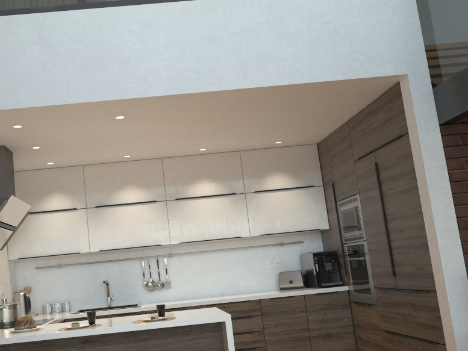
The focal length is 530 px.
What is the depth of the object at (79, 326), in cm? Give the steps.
Opposite edges: (61, 329), (92, 326)
Real size ~ 21.7 cm
Size in pixels = sqrt((92 - 61)**2 + (329 - 326)**2) = 31 px
Depth = focal length * real size / size in pixels = 530 * 21.7 / 31 = 371.0 cm
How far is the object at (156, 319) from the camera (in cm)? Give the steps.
Opposite edges: (143, 320), (169, 317)
Real size ~ 17.9 cm
Size in pixels = sqrt((169 - 143)**2 + (320 - 317)**2) = 26 px
Depth = focal length * real size / size in pixels = 530 * 17.9 / 26 = 364.9 cm
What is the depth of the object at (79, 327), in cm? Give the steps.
Opposite edges: (58, 328), (100, 326)
Real size ~ 29.1 cm
Size in pixels = sqrt((100 - 58)**2 + (328 - 326)**2) = 42 px
Depth = focal length * real size / size in pixels = 530 * 29.1 / 42 = 367.2 cm
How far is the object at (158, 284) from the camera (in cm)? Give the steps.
Opposite edges: (148, 259), (153, 290)
Real size ~ 35.4 cm
Size in pixels = sqrt((153 - 148)**2 + (290 - 259)**2) = 31 px
Depth = focal length * real size / size in pixels = 530 * 35.4 / 31 = 605.2 cm
